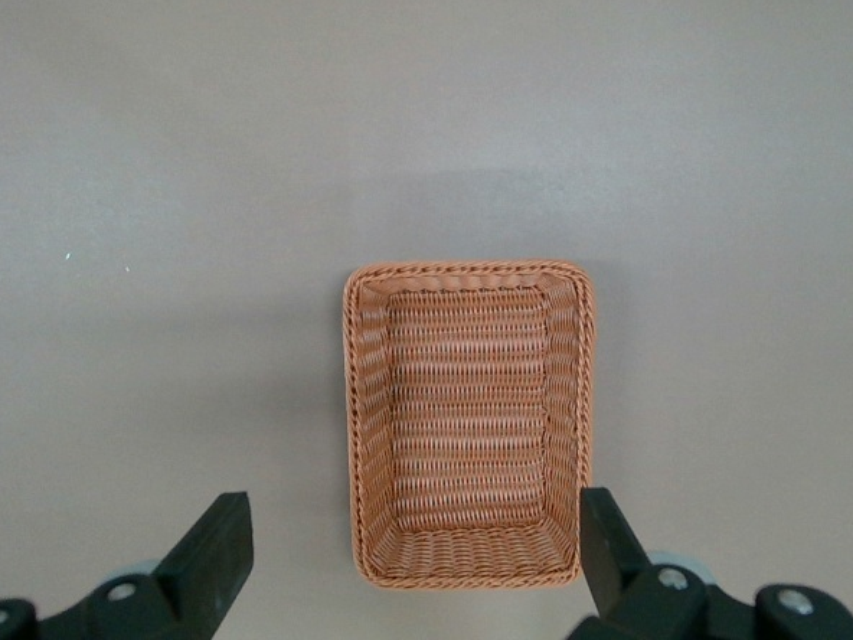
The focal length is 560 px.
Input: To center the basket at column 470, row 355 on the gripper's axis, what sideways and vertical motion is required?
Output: right by 3.4 centimetres, down by 5.4 centimetres
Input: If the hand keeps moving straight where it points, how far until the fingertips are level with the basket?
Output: approximately 43.2 centimetres
